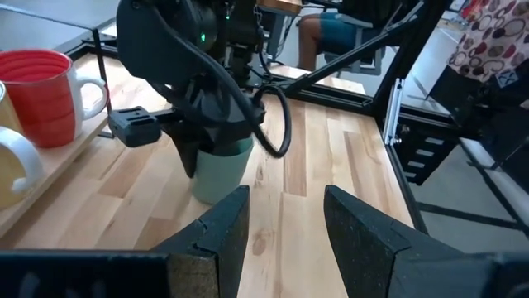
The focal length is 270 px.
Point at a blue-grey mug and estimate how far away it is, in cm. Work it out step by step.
Pixel: (221, 164)
Opposite edges: (197, 165), (243, 173)
Size in pixels = sqrt((243 - 197)^2 + (173 - 165)^2) = 47 px
Actual size ≈ 6.2 cm
Distance from the camera = focal length * actual size / size in pixels = 270 * 6.2 / 47 = 35.6 cm
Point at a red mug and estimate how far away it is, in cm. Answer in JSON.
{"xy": [55, 103], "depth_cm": 31.0}
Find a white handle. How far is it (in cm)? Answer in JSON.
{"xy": [13, 141], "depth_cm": 22.7}
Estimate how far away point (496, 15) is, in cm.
231.8
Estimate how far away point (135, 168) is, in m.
0.417
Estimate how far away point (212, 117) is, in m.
0.271
